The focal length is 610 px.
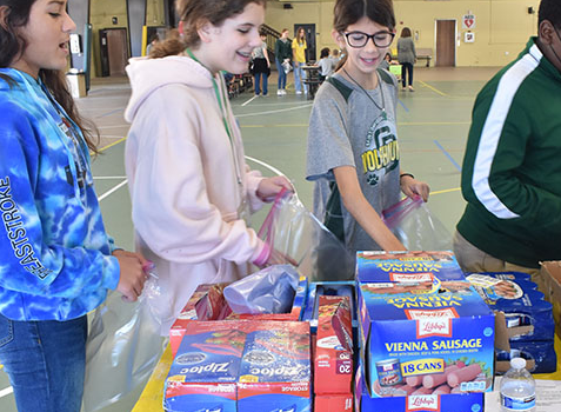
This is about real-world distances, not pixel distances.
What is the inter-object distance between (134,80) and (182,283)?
590mm

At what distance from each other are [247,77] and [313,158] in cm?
1608

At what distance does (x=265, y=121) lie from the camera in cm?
1097

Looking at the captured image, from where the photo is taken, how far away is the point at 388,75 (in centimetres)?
218

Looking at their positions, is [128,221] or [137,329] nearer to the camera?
[137,329]

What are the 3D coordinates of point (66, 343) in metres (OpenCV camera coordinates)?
(-0.51, 0.33, 1.45)

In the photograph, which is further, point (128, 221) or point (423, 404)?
point (128, 221)

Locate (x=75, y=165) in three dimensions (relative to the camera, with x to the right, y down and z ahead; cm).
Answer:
(-49, -10, 142)

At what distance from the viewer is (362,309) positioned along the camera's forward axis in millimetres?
1161

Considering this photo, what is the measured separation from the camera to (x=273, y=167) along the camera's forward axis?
7197mm

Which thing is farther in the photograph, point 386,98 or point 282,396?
point 386,98

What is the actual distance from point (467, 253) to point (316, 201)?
21.3 inches

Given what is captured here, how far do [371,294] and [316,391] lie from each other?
0.23 metres

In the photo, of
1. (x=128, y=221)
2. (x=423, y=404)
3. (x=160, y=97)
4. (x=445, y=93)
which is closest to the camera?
(x=423, y=404)

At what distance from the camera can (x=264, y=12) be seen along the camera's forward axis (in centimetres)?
165

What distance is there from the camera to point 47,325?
141cm

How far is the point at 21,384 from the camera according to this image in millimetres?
1422

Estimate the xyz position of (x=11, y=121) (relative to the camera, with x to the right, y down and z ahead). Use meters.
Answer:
(-0.56, -0.18, 1.24)

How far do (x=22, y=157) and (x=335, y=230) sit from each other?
112 cm

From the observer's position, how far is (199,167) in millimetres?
1554

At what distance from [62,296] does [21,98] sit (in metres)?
0.44

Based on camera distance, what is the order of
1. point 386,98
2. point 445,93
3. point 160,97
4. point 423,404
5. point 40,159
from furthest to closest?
point 445,93 → point 386,98 → point 160,97 → point 40,159 → point 423,404

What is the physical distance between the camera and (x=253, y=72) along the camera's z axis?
15576 mm
